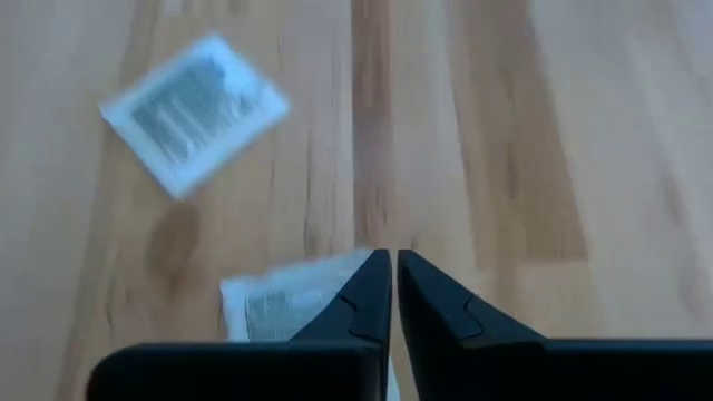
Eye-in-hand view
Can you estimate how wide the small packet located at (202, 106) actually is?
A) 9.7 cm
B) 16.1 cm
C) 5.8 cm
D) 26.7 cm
C)

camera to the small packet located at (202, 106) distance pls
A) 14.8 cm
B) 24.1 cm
A)

